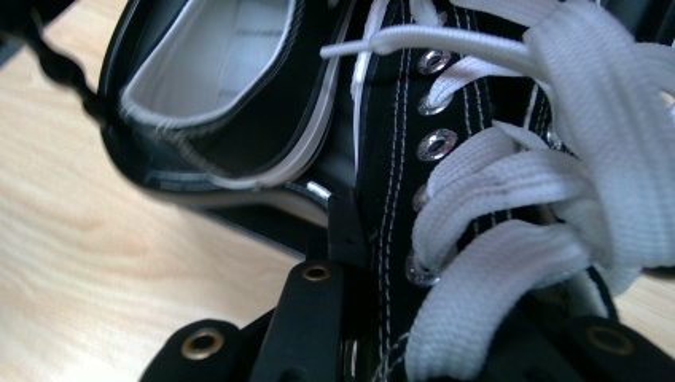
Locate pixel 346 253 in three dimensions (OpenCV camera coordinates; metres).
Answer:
(0.002, 0.015, 0.081)

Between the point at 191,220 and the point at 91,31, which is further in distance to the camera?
the point at 91,31

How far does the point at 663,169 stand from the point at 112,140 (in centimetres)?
23.3

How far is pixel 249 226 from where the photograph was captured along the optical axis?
277 mm

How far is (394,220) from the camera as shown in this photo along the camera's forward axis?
0.283ft

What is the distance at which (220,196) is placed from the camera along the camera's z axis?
19.0 centimetres

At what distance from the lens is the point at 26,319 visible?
26.3cm

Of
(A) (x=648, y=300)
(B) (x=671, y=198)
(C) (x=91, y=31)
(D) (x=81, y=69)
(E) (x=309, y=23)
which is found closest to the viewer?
(B) (x=671, y=198)

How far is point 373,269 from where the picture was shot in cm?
8.2

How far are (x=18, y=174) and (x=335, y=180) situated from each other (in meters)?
0.329

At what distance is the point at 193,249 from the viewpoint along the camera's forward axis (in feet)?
0.924

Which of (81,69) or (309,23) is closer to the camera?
(309,23)

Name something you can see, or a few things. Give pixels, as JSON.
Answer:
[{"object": "held sneaker", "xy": [478, 183]}]

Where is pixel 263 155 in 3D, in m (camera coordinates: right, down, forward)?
(-0.030, -0.014, 0.140)

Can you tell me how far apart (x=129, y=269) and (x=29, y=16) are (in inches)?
7.65

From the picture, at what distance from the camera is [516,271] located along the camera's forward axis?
2.32 inches

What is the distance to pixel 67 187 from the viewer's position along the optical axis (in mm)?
309
